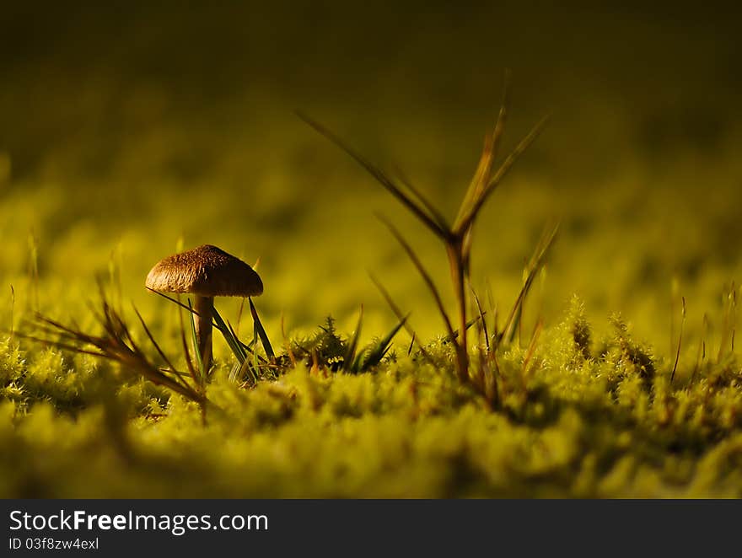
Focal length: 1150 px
Edge to edge, the mushroom at 205,285 spans 1.7 cm.
Edge to edge, the mushroom stem at 204,329 spans 0.3 cm.
